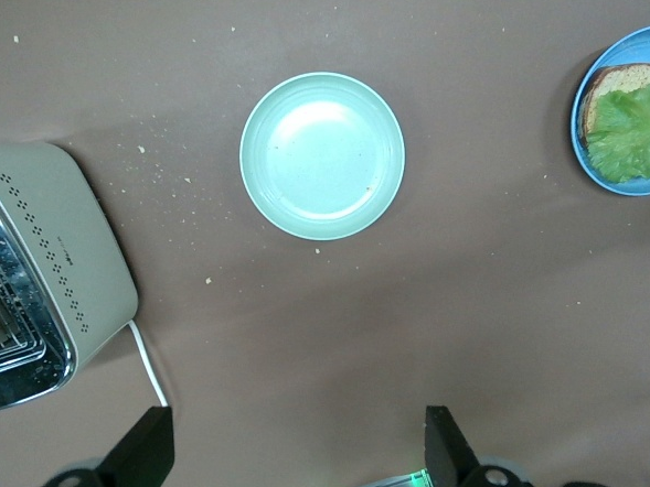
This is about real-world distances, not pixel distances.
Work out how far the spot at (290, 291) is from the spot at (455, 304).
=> Approx. 227 mm.
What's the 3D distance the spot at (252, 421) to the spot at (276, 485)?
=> Approx. 121 mm.
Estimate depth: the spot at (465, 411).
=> Approx. 629 mm.
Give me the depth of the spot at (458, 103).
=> Approx. 525 mm.
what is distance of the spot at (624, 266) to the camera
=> Approx. 583 mm.
